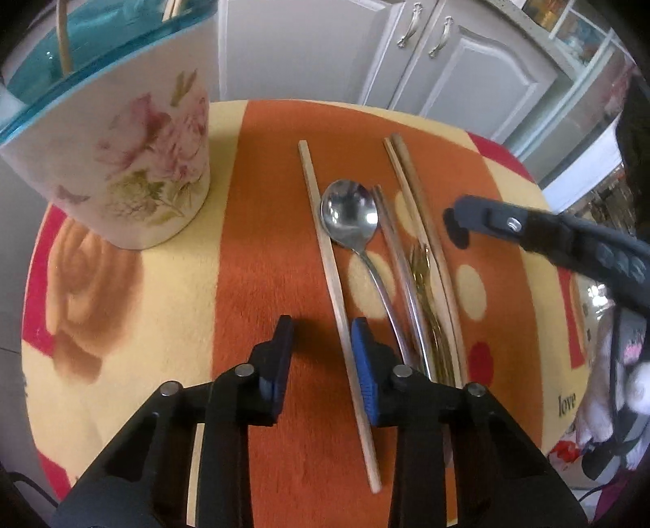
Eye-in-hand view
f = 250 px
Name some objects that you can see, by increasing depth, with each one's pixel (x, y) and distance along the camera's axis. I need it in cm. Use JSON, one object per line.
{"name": "wooden chopstick", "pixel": [334, 288], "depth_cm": 13.5}
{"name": "metal spoon", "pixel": [349, 214], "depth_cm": 13.8}
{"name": "wooden chopstick", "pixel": [444, 297], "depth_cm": 14.4}
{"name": "gold fork", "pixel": [419, 263], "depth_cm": 15.1}

